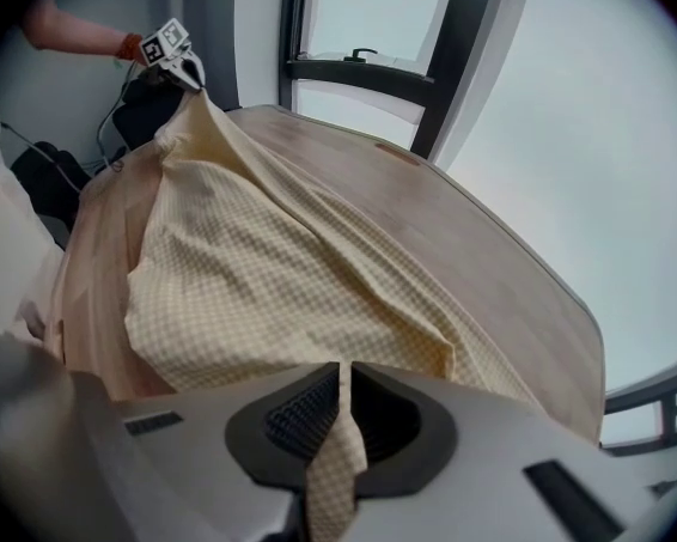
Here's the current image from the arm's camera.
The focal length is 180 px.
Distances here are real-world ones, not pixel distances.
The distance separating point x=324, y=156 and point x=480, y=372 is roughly 39.3 cm.
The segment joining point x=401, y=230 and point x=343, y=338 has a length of 15.2 cm.
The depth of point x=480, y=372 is 12.7 cm.
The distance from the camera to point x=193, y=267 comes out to 13.6 cm.
